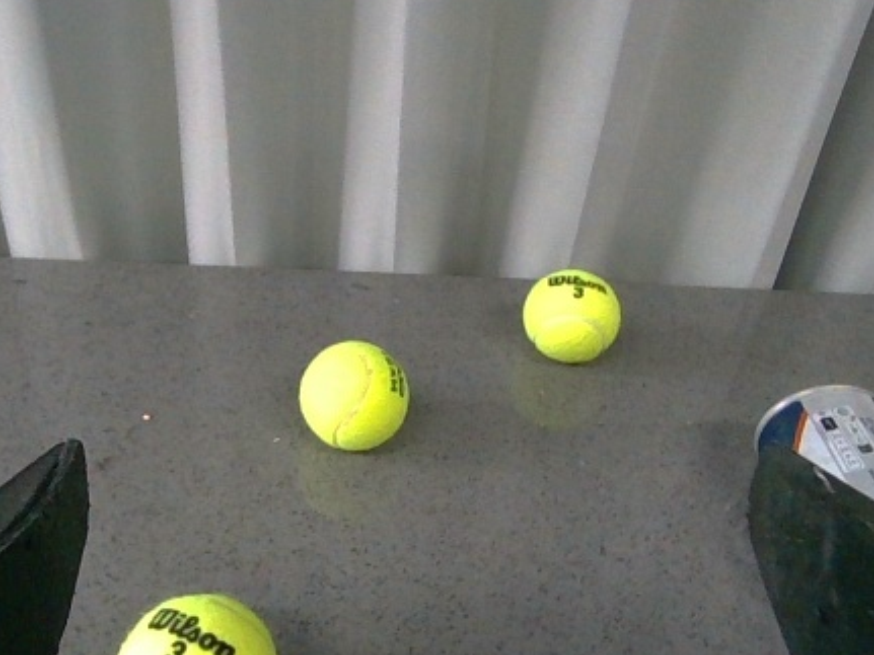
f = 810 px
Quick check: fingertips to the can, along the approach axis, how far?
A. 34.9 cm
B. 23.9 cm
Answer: B
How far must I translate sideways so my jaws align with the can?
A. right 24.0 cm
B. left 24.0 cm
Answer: A
